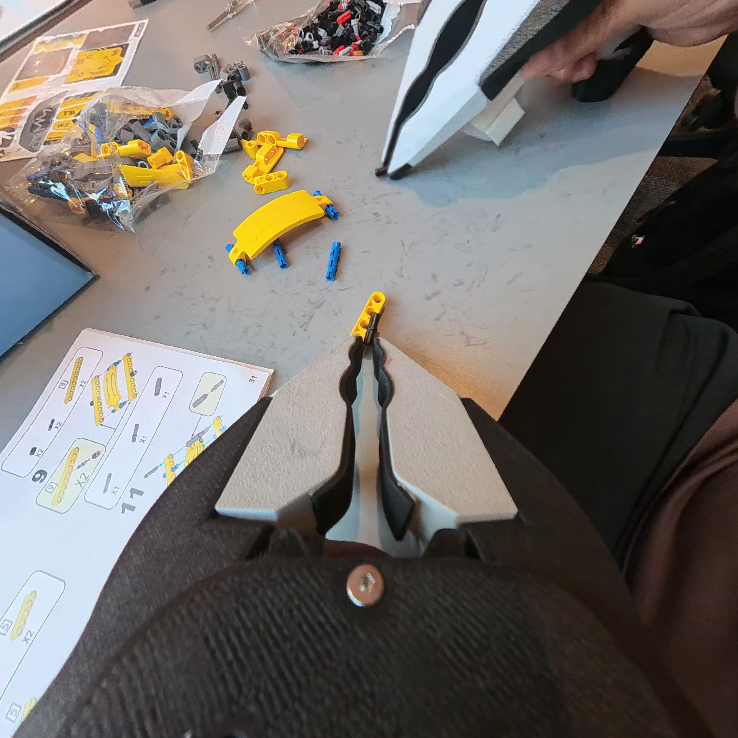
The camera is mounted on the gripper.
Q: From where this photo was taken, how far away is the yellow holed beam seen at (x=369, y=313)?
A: Estimated at 16 centimeters.
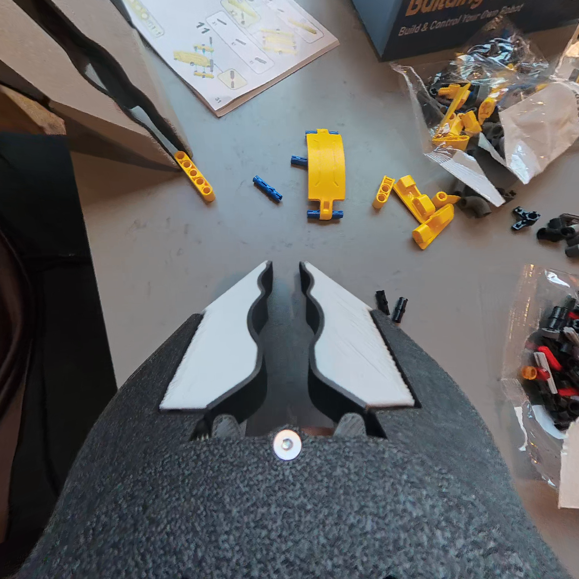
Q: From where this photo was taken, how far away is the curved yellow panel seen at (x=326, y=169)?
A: Estimated at 16 centimeters.
